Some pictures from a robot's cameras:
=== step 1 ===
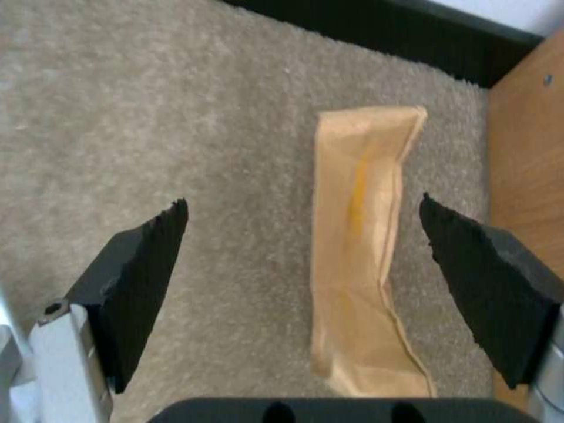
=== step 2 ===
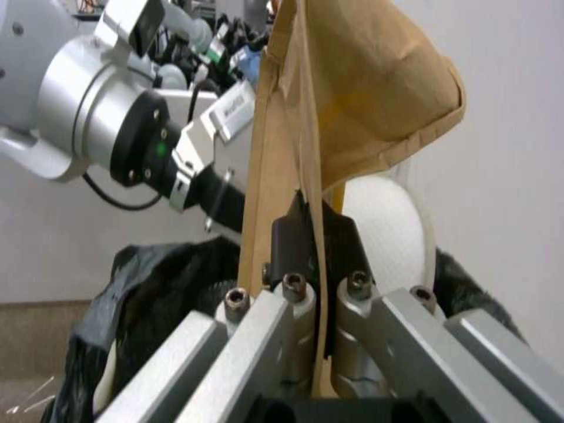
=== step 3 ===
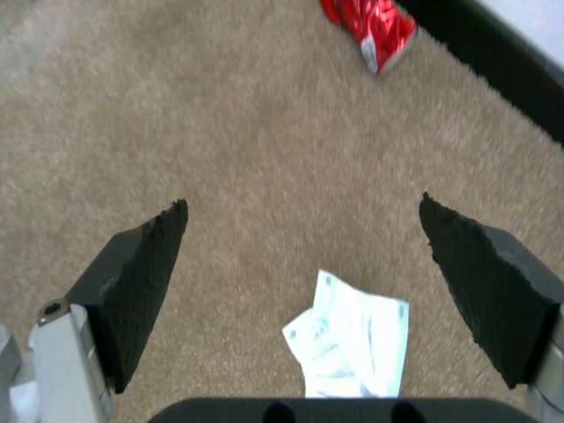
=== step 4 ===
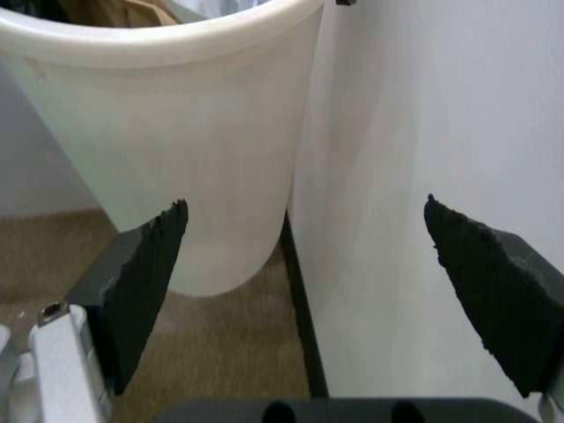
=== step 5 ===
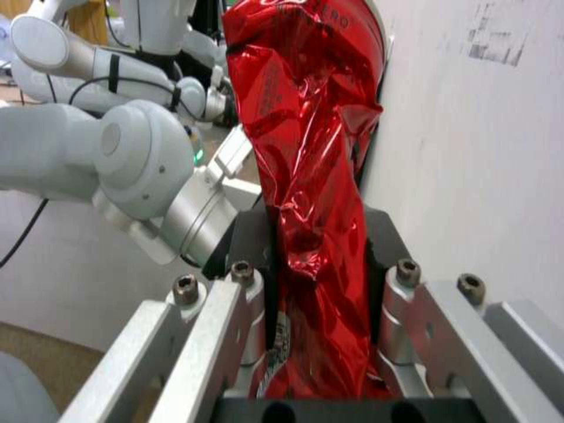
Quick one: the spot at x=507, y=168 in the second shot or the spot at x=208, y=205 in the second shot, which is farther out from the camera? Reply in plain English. The spot at x=507, y=168 in the second shot, I'd say.
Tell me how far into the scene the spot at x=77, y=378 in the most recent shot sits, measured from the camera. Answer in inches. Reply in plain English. That's 24.9 inches.
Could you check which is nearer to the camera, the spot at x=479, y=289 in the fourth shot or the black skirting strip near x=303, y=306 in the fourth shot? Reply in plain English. The spot at x=479, y=289 in the fourth shot is closer.
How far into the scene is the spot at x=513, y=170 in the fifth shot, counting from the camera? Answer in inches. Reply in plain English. Depth: 9.9 inches.
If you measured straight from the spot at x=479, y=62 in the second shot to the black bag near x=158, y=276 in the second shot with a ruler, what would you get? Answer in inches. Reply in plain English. About 20.3 inches apart.
